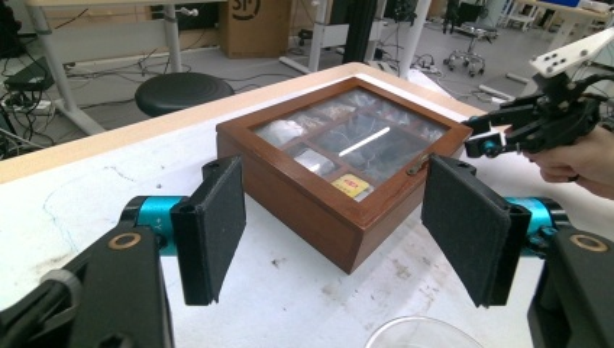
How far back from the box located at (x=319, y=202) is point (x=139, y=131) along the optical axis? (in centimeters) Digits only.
15.8
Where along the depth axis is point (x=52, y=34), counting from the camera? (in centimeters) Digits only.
134.9
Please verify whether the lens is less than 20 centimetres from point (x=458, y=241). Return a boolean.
True
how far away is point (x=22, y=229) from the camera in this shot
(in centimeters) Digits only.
26.9
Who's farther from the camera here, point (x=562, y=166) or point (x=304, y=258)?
point (x=562, y=166)
